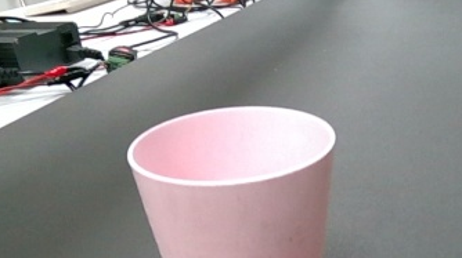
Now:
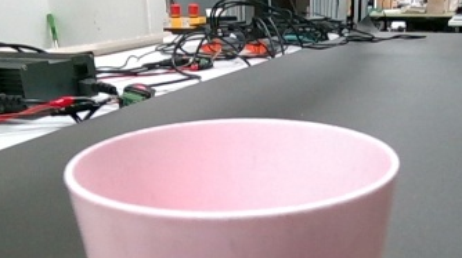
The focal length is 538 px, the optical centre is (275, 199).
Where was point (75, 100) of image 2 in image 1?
[67, 68]
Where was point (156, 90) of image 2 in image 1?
[138, 51]
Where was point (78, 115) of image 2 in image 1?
[72, 83]
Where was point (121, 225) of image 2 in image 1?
[172, 193]
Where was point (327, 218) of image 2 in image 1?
[290, 181]
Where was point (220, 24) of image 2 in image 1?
out of view
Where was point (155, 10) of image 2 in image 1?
out of view
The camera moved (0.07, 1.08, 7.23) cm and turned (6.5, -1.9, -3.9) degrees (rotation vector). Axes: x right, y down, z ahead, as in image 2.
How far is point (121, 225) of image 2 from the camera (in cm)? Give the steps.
Match in image 1: (172, 193)
Lens distortion: small
Corrected for the turn = (172, 193) rotated by (-6.5, 1.9, 3.9) degrees = (189, 248)
Disparity in x = 189 − 121 = 68 px
Pixels from centre = 189 − 275 = -86 px
Depth = (focal length × move right − pixels from centre × move ahead) ÷ disparity = (538 × 0.07 − (-86) × 7.23) ÷ 68 = (37.66 − (-621.78)) ÷ 68 = 659.44 ÷ 68 = 9.7 cm
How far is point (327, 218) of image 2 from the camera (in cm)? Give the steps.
Match in image 1: (290, 181)
Lens distortion: small
Corrected for the turn = (290, 181) rotated by (-6.5, 1.9, 3.9) degrees = (307, 244)
Disparity in y = 244 − 218 = 26 px
Pixels from centre = 244 − 199 = 45 px
Depth = (focal length × move down − pixels from centre × move ahead) ÷ disparity = (538 × 1.08 − 45 × 7.23) ÷ 26 = (581.04 − 325.35) ÷ 26 = 255.69 ÷ 26 = 9.8 cm
